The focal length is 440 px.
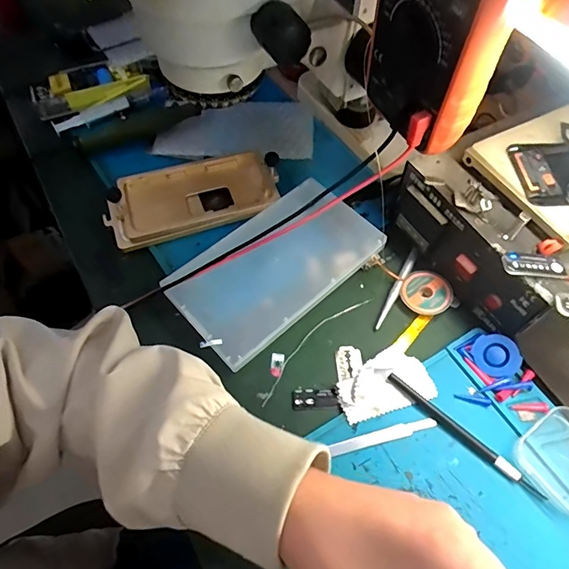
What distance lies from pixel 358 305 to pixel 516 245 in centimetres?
13.8

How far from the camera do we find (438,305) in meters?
0.396

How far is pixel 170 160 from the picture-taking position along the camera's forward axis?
48.6cm

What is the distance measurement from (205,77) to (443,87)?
0.586 ft

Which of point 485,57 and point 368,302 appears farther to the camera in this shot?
point 368,302

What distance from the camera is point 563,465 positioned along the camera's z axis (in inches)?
13.11

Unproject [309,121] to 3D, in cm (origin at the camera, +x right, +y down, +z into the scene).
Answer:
(2.9, -19.4, 52.4)

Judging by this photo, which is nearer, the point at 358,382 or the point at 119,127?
the point at 358,382

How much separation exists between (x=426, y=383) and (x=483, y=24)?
0.845 ft

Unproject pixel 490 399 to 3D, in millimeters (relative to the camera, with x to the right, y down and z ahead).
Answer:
(167, 93, 358)

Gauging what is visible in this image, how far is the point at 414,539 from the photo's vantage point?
0.200 metres

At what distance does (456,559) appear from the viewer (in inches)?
7.58

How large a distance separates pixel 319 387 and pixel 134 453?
0.166 m

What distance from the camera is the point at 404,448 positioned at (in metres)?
0.339

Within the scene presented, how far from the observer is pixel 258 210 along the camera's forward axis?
43.8 cm

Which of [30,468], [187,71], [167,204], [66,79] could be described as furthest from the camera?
[66,79]

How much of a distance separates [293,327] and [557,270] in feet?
0.687

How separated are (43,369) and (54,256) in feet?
3.358

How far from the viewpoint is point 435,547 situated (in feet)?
0.645

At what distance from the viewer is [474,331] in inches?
15.24

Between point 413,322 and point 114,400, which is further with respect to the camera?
point 413,322

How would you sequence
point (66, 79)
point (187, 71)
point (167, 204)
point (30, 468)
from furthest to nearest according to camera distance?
1. point (66, 79)
2. point (167, 204)
3. point (187, 71)
4. point (30, 468)

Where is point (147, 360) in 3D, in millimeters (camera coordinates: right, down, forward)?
(-87, 48, 280)
